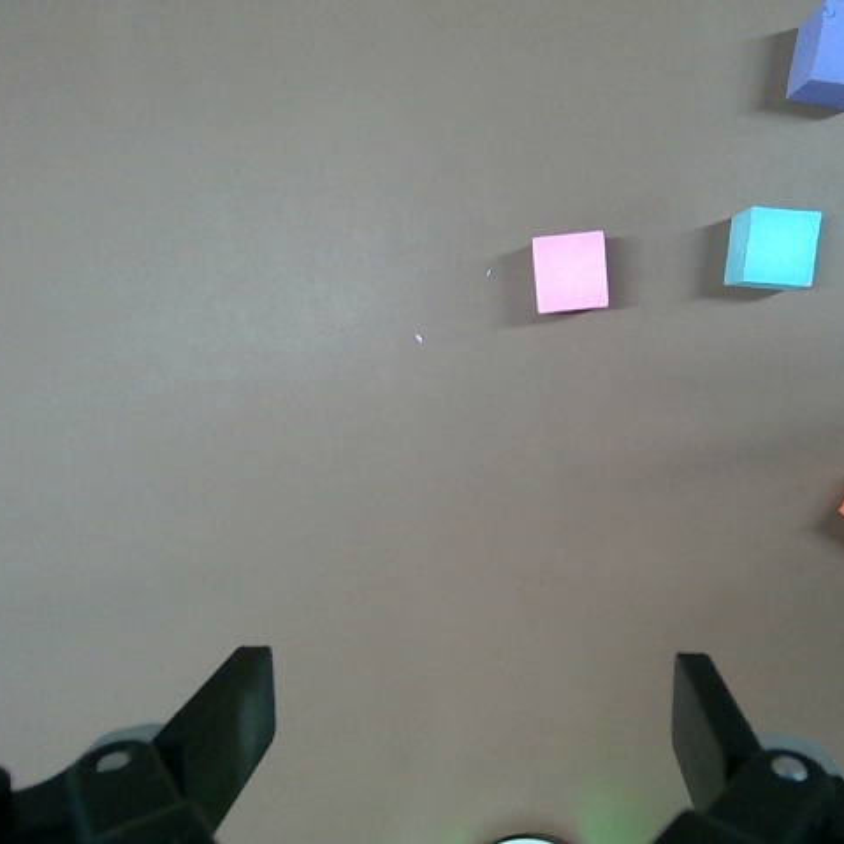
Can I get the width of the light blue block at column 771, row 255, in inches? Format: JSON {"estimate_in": 2.8}
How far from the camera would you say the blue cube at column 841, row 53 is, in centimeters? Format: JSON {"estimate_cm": 54.0}
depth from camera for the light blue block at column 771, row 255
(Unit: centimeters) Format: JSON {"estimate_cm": 56.7}
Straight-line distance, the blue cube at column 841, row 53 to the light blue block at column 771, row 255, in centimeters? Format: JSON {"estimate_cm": 16.5}
